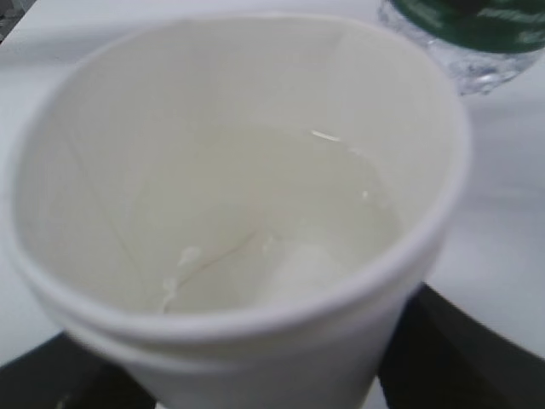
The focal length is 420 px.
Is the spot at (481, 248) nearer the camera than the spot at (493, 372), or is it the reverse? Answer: The spot at (493, 372) sits closer.
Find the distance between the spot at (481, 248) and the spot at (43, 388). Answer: About 199 mm apart.
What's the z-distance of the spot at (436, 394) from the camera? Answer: 71 mm, roughly.
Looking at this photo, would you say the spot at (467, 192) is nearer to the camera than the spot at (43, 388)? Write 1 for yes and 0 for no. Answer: 0
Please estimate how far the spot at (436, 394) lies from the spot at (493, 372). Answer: Around 12 mm, point to point.
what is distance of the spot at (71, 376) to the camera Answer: 65 mm or so.
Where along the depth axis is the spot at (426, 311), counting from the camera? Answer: I'd estimate 84 mm.
